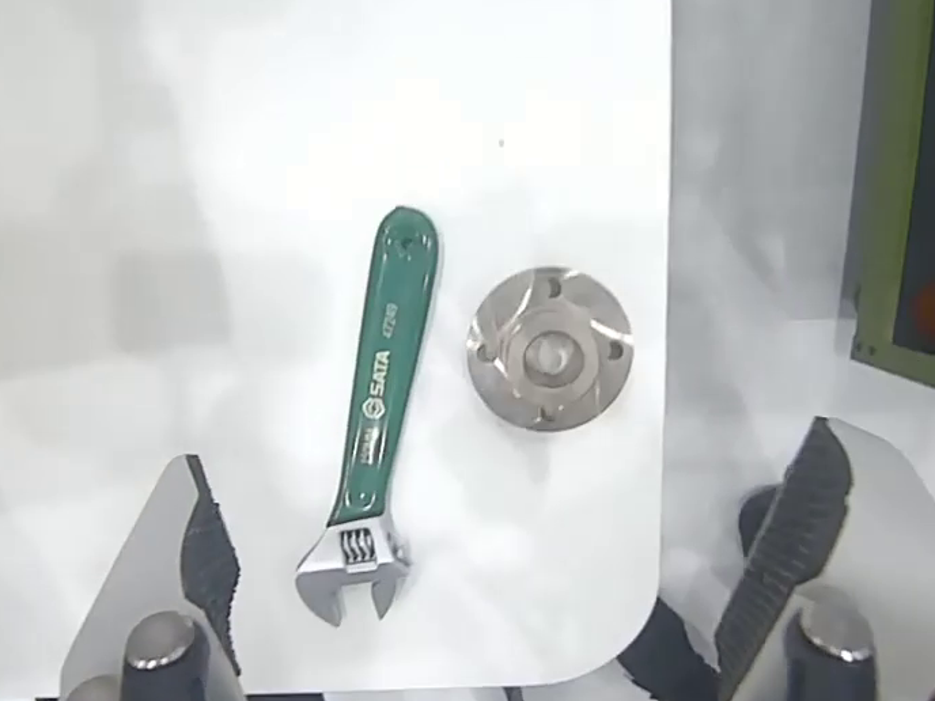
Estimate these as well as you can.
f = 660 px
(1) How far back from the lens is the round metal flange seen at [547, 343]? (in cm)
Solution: approximately 21.7 centimeters
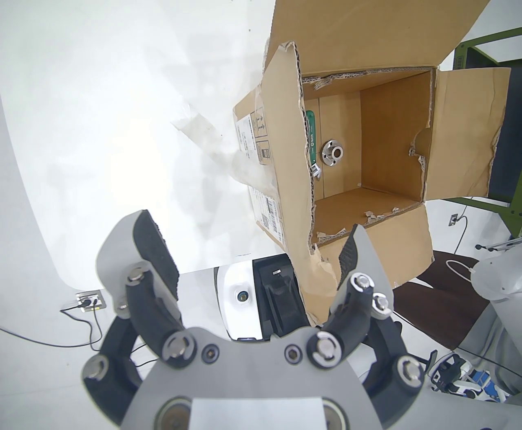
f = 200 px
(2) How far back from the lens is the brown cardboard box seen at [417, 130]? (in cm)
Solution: approximately 34.1 centimeters
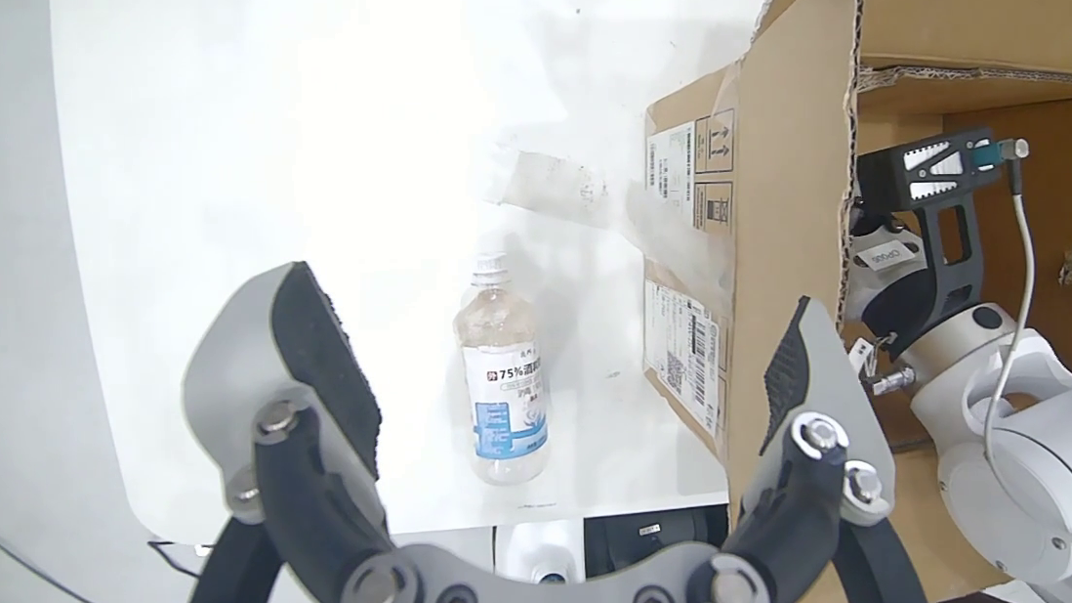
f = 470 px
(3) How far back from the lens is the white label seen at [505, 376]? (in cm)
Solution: approximately 35.1 centimeters
